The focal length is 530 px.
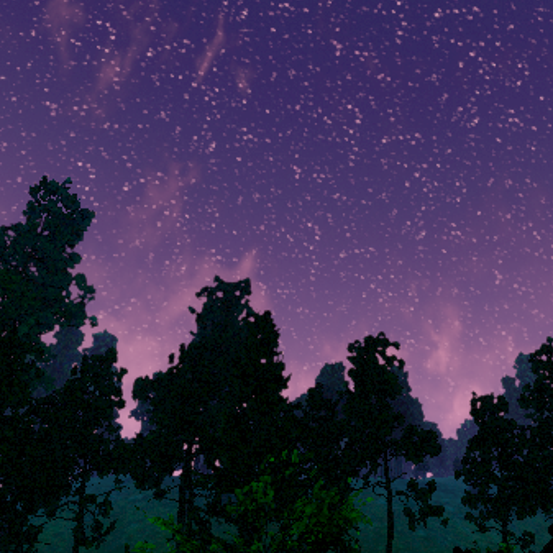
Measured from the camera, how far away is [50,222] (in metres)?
78.4

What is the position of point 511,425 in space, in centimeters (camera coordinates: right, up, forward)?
(2322, -1477, 4937)

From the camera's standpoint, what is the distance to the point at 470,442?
50.3 metres

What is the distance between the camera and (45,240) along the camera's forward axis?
77791 millimetres

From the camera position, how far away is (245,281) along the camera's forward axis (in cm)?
7475

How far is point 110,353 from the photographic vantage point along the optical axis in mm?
61846

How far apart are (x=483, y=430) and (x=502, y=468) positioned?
3.87 meters

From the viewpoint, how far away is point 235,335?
69.5 meters

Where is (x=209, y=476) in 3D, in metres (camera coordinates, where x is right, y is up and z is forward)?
(-6.15, -19.26, 51.54)

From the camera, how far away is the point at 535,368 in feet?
180

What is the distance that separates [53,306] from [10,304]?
7.85m

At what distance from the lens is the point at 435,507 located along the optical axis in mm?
48246

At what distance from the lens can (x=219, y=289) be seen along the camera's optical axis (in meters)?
74.5

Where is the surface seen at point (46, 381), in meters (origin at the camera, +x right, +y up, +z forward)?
(-29.76, -13.93, 73.40)
